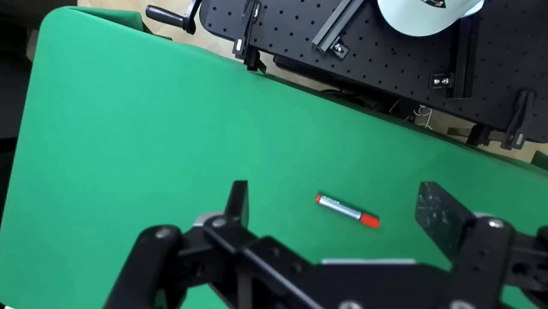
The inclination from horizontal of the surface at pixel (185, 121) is 0°.
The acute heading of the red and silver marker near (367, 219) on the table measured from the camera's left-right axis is 22°.
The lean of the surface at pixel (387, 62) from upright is 88°.
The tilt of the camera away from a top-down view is 11°.
